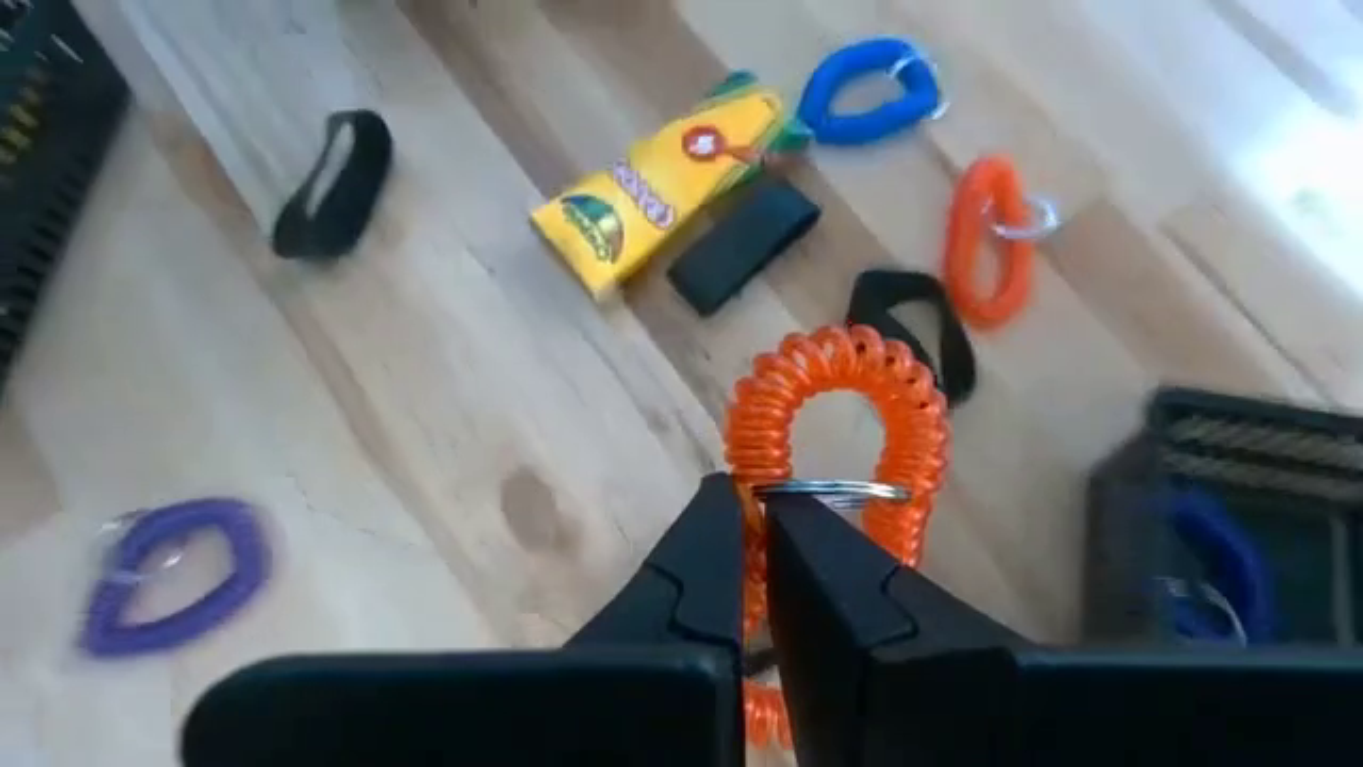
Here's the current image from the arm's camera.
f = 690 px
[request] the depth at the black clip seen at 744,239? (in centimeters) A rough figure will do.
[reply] approximately 23 centimeters
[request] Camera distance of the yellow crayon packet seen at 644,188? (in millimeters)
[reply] approximately 231 millimeters
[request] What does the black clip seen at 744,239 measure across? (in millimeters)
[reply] approximately 22 millimeters
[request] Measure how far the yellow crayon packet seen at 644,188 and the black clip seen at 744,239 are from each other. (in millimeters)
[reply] approximately 38 millimeters
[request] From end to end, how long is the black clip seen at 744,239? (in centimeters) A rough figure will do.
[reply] approximately 5 centimeters
